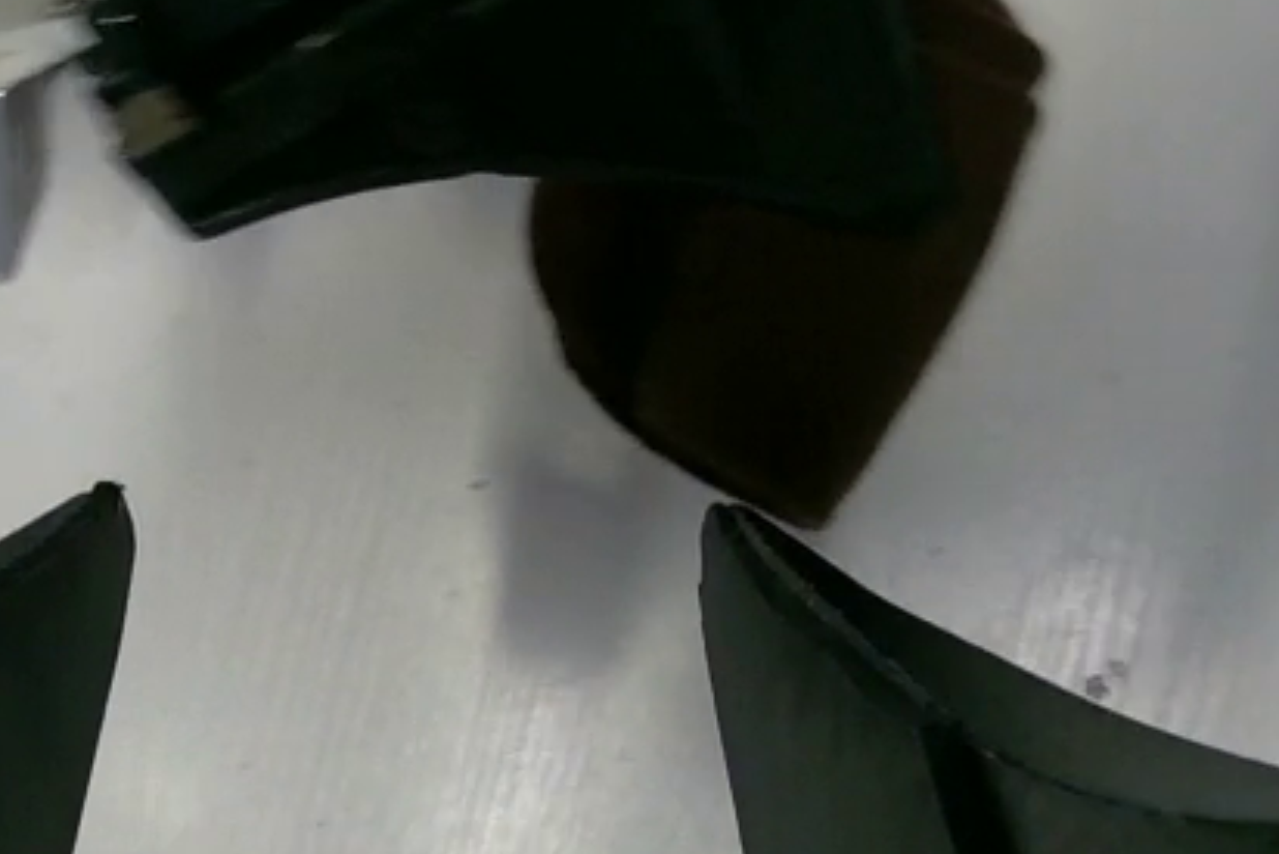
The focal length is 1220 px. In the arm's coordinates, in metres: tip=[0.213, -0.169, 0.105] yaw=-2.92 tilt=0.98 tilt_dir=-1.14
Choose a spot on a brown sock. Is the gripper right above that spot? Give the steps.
Brown sock: pixel (759, 340)
Going straight down, the gripper lands at: (577, 504)
Error right in the picture ~ 0.037 m
Error up in the picture ~ 0.030 m
Picture right, in the arm's axes = (cos(yaw), sin(yaw)) = (cos(-2.92), sin(-2.92)) = (-0.976, -0.220)
Picture up, in the arm's axes = (-sin(yaw), cos(yaw)) = (0.220, -0.976)
Move = error right * picture right + error up * picture up = 0.037 * (-0.976, -0.220) + 0.030 * (0.220, -0.976) = (-0.030, -0.037) m
Target = tip + move = (0.213, -0.169) + (-0.030, -0.037) = (0.183, -0.206) m
Length of the move = sqrt((-0.030)**2 + (-0.037)**2) = 0.048 m
Lined up (within 0.02 m)? 0.048 >= 0.02, so no
